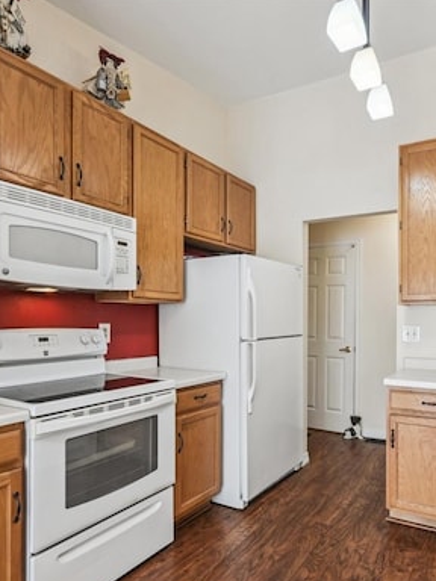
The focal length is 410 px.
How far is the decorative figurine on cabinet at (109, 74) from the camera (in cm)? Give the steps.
Edge pixels: (89, 77), (130, 100)
Actual span ~ 27.6 cm
Span in pixels = sqrt((130 - 89)**2 + (100 - 77)**2) = 47 px
Distance from the camera = focal length * actual span / span in pixels = 410 * 27.6 / 47 = 240.8 cm
